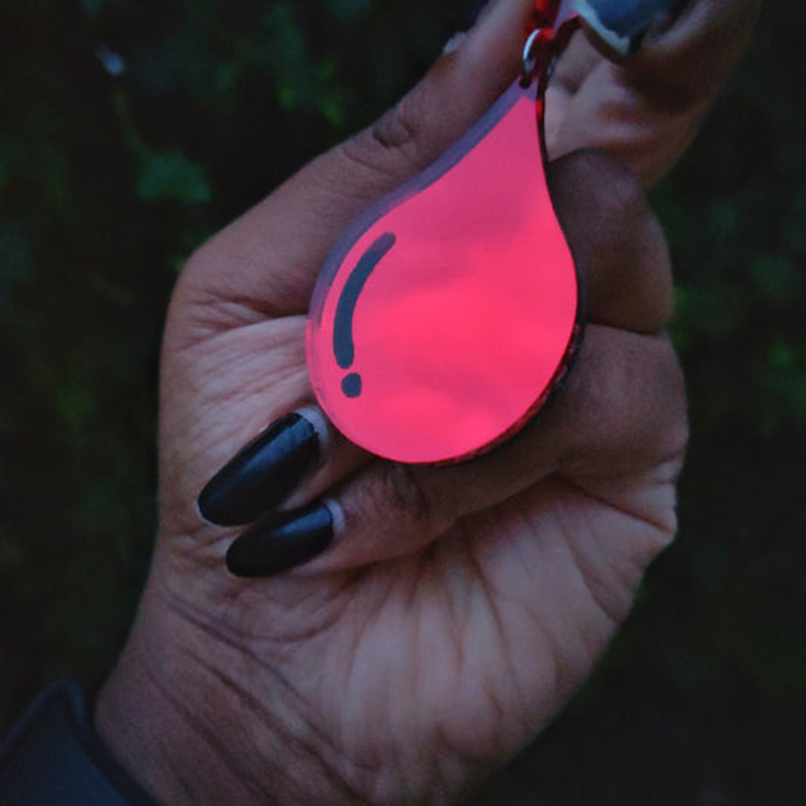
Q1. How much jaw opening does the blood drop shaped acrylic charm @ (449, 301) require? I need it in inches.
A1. approx. 1.7 inches

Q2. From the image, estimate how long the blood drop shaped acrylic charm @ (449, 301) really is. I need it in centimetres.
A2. approx. 6.8 centimetres

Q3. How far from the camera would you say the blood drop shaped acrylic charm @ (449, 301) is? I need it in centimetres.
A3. approx. 20.7 centimetres

